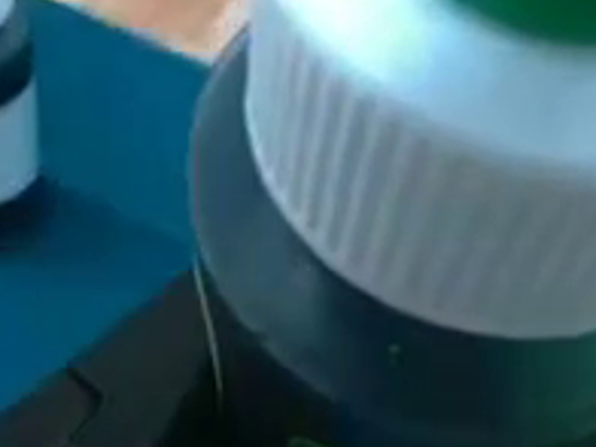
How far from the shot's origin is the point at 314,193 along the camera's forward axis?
52mm

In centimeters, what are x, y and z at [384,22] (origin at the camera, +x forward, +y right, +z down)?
(4.4, 0.4, -0.9)

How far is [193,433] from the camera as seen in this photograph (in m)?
0.073

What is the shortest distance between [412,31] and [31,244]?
0.258 metres

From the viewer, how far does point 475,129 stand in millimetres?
43

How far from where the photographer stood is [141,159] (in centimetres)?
27.9

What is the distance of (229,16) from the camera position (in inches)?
13.74

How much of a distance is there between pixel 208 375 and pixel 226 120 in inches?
0.92

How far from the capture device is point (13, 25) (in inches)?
8.78

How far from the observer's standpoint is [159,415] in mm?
69

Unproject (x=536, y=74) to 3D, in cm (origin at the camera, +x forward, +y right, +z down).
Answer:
(4.3, 1.0, -0.7)

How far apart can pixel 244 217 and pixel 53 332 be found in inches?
8.84

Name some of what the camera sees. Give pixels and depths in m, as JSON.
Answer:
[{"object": "green-topped bottle", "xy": [548, 50], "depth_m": 0.043}]

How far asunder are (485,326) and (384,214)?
10 mm

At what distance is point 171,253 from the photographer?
0.293 metres
